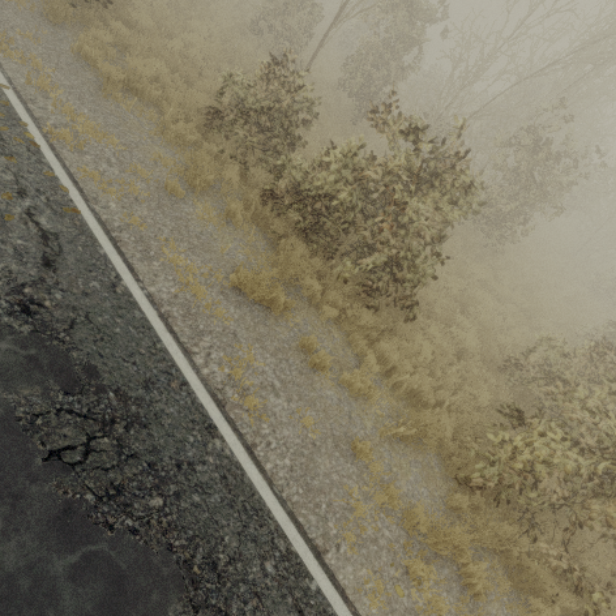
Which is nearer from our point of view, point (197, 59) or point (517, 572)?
point (517, 572)

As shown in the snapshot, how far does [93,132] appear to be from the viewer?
7380mm

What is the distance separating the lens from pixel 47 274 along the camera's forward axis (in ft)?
15.9

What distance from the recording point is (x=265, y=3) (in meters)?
11.5

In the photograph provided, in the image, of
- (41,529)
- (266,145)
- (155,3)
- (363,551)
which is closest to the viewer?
(41,529)

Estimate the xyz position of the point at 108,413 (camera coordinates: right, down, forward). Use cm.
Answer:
(-212, 113, 418)

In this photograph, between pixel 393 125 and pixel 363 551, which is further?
pixel 393 125

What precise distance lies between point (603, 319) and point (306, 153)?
14857 mm

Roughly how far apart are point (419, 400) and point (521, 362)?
3.93 metres

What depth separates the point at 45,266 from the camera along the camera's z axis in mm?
4887

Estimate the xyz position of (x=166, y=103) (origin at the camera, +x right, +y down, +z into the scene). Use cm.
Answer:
(-313, -443, 916)

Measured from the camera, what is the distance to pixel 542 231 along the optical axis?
74.3ft

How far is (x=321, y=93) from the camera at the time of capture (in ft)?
57.9

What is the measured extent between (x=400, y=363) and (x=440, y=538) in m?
3.20

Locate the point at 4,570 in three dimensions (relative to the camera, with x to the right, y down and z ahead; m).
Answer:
(-2.35, 2.04, 2.87)

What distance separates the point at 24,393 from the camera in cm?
379

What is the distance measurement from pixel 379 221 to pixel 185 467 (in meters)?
5.73

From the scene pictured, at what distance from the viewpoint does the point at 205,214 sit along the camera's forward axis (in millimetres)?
7915

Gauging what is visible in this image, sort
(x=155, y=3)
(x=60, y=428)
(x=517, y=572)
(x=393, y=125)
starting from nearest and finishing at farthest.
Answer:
(x=60, y=428), (x=517, y=572), (x=393, y=125), (x=155, y=3)

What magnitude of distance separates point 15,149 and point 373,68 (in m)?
13.5

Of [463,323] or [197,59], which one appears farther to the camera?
[197,59]

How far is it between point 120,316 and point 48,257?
116cm

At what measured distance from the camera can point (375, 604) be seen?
473 cm
